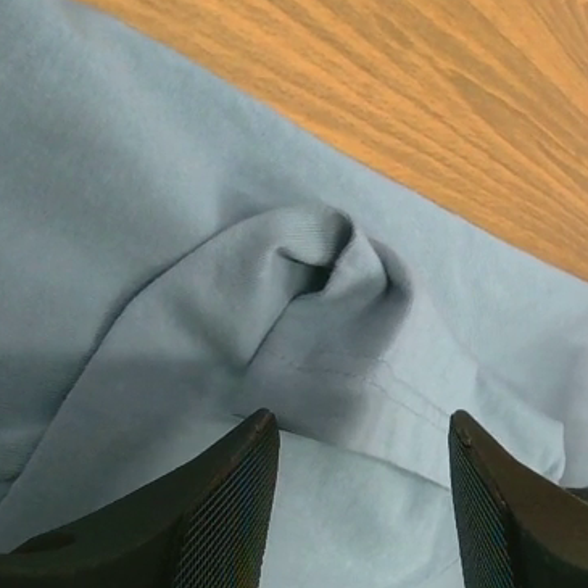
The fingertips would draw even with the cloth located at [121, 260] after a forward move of 0.022 m.
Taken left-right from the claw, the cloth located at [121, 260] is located 0.052 m left.
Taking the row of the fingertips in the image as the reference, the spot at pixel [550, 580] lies below it.
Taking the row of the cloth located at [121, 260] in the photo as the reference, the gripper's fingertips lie below it.
